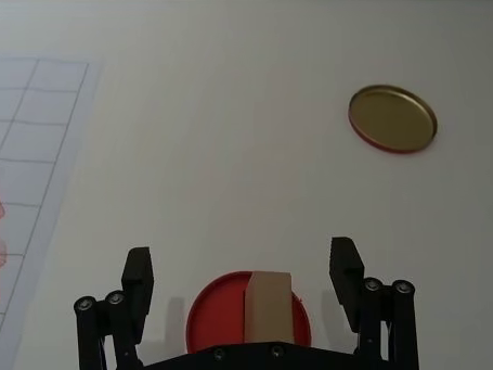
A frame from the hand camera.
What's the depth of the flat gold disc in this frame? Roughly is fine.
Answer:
33 cm
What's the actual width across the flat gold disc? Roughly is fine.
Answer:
7 cm
